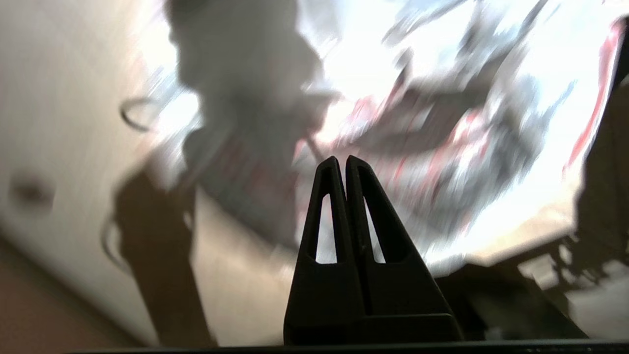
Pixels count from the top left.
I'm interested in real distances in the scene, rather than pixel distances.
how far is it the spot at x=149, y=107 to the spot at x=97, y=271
31.8 centimeters.
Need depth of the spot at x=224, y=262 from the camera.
56.3 centimeters.
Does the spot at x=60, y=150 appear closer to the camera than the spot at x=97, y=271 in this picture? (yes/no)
Yes.
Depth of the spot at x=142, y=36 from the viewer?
42.5 centimeters.
